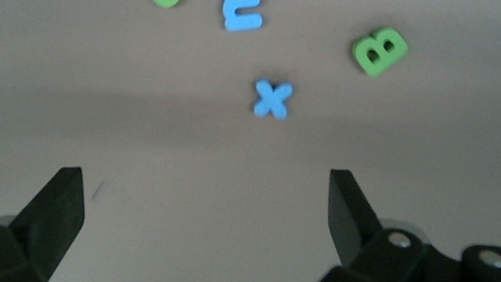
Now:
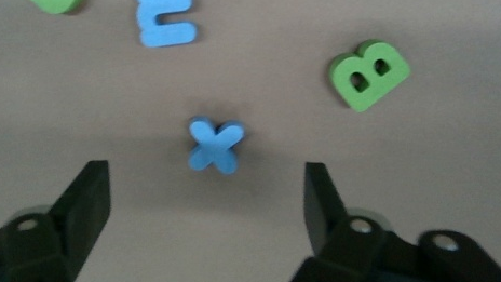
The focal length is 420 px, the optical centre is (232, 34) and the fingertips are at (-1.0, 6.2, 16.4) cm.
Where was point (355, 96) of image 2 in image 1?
[370, 66]
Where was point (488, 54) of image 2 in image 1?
[463, 38]
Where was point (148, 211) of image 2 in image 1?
[224, 145]
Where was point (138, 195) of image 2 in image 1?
[218, 133]
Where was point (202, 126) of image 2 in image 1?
[264, 86]
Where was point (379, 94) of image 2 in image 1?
[387, 65]
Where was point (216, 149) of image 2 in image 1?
[273, 102]
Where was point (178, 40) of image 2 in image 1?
[250, 26]
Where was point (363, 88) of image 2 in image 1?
[375, 60]
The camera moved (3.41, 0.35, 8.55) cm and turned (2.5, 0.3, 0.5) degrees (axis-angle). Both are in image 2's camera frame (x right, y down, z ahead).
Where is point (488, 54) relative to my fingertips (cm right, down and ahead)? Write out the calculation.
Same point in image 1: (463, 38)
Lens distortion: small
Without the rotation = (463, 38) rotated by (-2.5, -0.3, -0.5) degrees = (461, 54)
Parallax in x = 461 - 488 = -27 px
Pixels from centre = 461 - 232 = 229 px
Depth = (focal length * move right - pixels from centre * move ahead) / parallax = (420 * 3.41 - 229 * 8.55) / (-27) = (1432.2 - 1957.95) / (-27) = -525.75 / (-27) = 19.5 cm
Right of the camera ≈ 12.0 cm
Down from the camera ≈ 0.9 cm
From the fingertips = (right, down, depth) - fingertips = (12.0, 0.9, 19.5) - (-1.0, 6.2, 16.4) = (13.0, -5.3, 3.1) cm
Would closing now pinch that exact spot? no
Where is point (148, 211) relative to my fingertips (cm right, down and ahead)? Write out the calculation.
Same point in image 1: (224, 145)
Lens distortion: small
Without the rotation = (224, 145) rotated by (-2.5, -0.3, -0.5) degrees = (223, 165)
Parallax in x = 223 - 148 = 75 px
Pixels from centre = 223 - 232 = -9 px
Depth = (focal length * move right - pixels from centre * move ahead) / parallax = (420 * 3.41 - (-9) * 8.55) / 75 = (1432.2 - (-76.95)) / 75 = 1509.15 / 75 = 20.1 cm
Right of the camera = (x - centre x) * depth / focal length = (148 - 232) * 20.1 / 420 = -4.0 cm
Down from the camera = (y - centre y) * depth / focal length = (211 - 34) * 20.1 / 420 = 8.5 cm
From the fingertips = (right, down, depth) - fingertips = (-4.0, 8.5, 20.1) - (-1.0, 6.2, 16.4) = (-3.0, 2.3, 3.7) cm
Would closing now pinch that exact spot? no
